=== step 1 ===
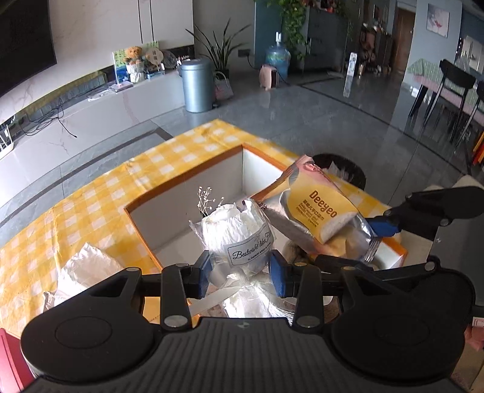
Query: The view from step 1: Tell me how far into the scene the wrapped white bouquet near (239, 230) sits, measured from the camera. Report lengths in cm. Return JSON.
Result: {"answer_cm": 13}
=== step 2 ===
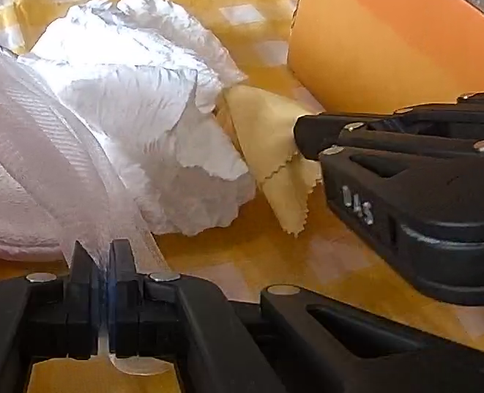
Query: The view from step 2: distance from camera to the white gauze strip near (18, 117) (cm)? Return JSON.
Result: {"answer_cm": 15}
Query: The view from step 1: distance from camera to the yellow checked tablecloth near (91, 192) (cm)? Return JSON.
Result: {"answer_cm": 43}
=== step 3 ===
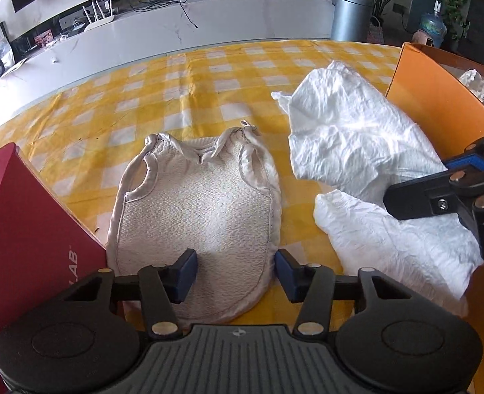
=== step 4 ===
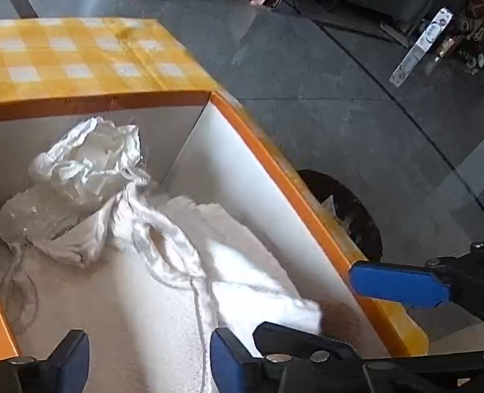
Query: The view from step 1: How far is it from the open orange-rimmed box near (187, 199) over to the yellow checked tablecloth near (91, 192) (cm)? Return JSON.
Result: {"answer_cm": 28}
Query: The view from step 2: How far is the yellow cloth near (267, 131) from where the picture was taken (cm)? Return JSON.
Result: {"answer_cm": 25}
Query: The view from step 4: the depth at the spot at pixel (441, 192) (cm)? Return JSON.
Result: {"answer_cm": 180}
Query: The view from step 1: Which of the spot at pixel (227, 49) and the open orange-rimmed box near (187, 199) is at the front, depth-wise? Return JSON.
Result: {"answer": "open orange-rimmed box near (187, 199)"}
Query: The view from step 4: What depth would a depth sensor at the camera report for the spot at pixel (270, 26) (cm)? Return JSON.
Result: {"answer_cm": 202}
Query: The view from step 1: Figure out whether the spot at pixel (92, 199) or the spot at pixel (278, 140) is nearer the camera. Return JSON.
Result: {"answer": "spot at pixel (92, 199)"}
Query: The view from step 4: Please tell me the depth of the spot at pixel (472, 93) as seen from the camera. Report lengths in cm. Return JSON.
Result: {"answer_cm": 347}
